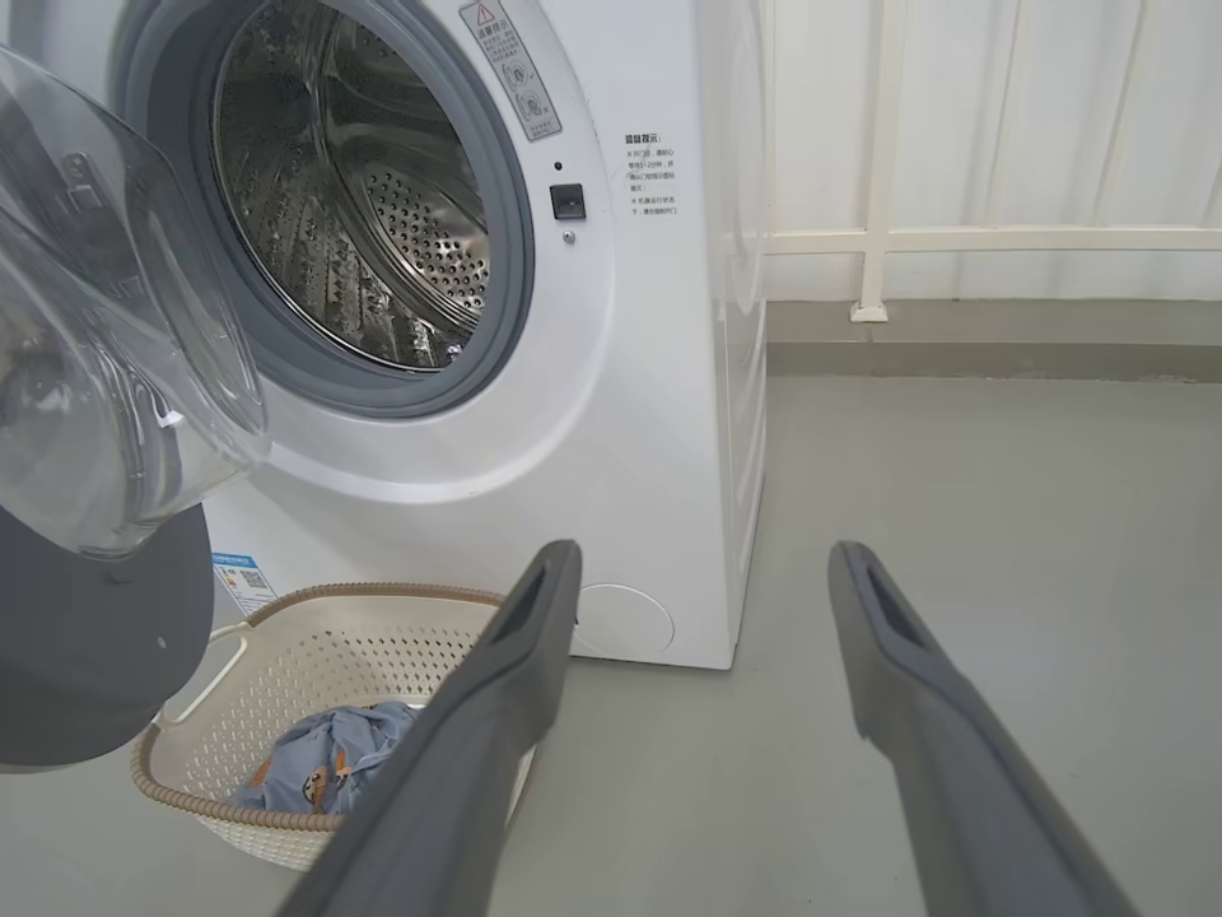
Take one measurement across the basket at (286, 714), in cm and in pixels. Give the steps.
Actual size ≈ 22.9 cm
Edge pixels: (206, 823), (383, 584)
Size in pixels = √((383 - 206)² + (823 - 584)²) = 297 px
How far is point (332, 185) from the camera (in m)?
0.716
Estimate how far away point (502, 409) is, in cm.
51.1
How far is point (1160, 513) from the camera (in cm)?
77.3
